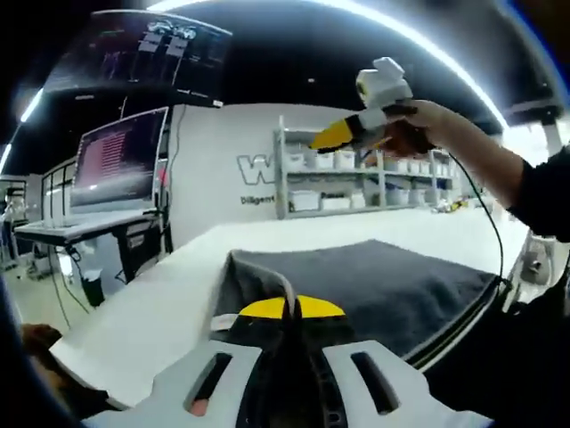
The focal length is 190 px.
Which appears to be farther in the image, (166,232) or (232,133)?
(232,133)

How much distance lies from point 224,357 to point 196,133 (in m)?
3.197

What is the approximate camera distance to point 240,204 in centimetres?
281.9

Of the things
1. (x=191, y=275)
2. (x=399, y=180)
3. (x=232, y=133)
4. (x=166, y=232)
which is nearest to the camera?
(x=191, y=275)

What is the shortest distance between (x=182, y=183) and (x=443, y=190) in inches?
207.73

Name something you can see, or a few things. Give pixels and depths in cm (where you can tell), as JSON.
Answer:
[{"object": "large monitor", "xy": [121, 155]}, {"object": "wide white table", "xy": [160, 294], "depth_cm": 21.7}]

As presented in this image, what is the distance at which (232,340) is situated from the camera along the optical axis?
6.6 centimetres

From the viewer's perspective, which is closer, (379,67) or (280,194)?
(379,67)

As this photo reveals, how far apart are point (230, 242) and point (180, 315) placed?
0.441m

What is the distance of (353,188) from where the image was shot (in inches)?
127.06

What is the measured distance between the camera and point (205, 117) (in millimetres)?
2600

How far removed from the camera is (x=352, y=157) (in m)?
2.504

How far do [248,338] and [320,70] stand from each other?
3.049 meters

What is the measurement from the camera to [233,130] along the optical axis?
9.023 ft

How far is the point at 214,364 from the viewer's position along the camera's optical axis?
5.2 cm

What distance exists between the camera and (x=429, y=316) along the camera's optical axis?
0.126 meters

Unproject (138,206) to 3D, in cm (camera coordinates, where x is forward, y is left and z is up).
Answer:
(30.2, 31.0, 1.5)

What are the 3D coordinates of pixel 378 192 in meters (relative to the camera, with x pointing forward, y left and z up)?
(3.298, -1.708, 0.407)
